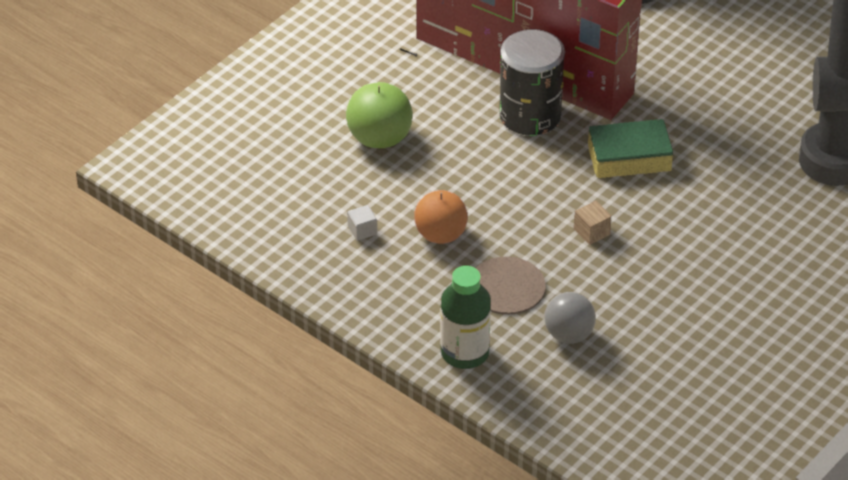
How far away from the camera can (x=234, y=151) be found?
3.19m

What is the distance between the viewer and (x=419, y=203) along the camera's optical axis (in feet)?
10.04

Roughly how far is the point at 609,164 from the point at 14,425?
1.14 m

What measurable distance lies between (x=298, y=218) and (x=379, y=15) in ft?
1.20

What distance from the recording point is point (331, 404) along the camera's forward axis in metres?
3.89

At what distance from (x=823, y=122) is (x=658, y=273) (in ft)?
0.88

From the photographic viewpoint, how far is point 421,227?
305.5cm

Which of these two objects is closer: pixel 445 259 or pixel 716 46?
pixel 445 259

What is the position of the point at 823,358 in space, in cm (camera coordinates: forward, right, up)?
(296.0, 43.8, -13.0)

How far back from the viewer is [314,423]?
3.86 metres

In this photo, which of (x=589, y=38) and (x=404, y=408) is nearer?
(x=589, y=38)

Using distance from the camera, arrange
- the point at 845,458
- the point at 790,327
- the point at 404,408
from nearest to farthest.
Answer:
the point at 845,458
the point at 790,327
the point at 404,408

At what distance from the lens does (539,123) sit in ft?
10.45

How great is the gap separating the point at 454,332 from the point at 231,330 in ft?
3.69

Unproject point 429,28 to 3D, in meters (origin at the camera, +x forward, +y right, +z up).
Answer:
(3.299, 0.007, 0.259)

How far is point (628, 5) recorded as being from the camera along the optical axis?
311.9 centimetres

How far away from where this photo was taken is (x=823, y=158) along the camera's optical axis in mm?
3129
